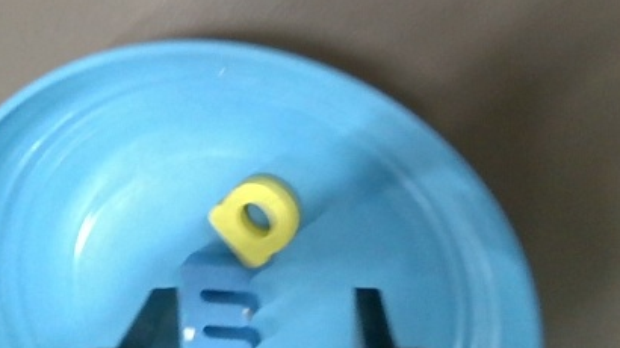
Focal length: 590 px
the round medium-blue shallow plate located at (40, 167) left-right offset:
left by 7.5 centimetres
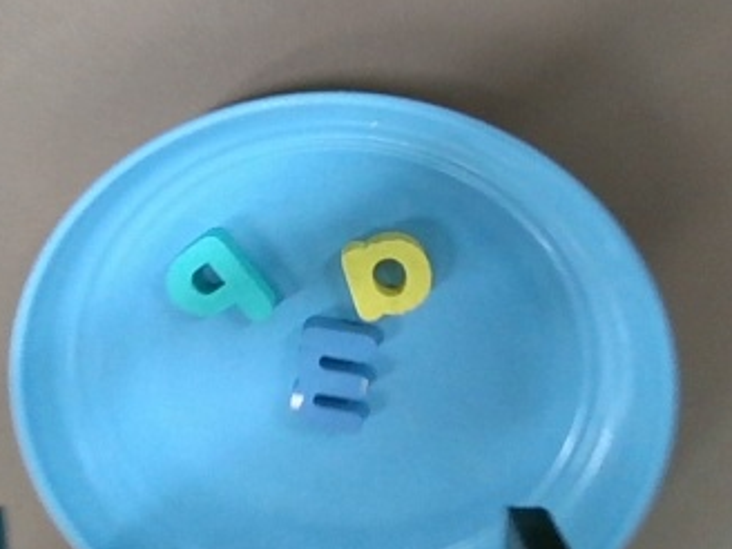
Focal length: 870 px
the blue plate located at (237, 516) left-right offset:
left by 1.5 centimetres
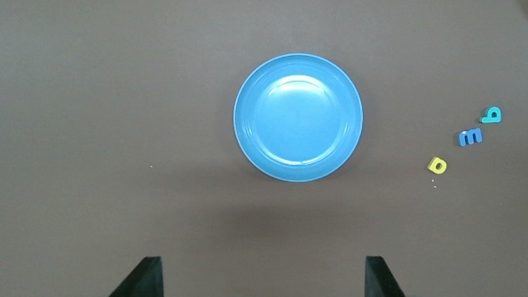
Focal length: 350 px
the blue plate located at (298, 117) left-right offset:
right by 2.8 centimetres
